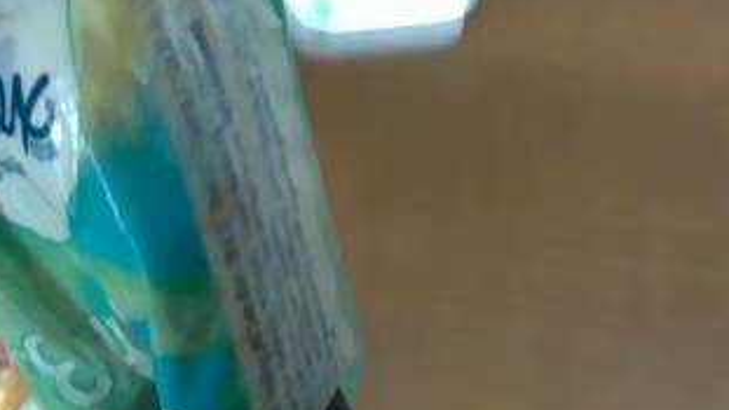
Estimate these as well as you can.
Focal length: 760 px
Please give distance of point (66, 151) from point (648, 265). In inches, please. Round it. The distance is about 13 inches.
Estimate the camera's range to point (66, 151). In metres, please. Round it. Estimated at 0.07 metres.
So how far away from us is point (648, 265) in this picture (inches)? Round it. It's 14 inches away.
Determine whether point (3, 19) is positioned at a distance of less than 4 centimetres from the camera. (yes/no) No
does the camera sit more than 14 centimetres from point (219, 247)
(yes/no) No
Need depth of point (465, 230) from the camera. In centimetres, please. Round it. The depth is 38 centimetres.
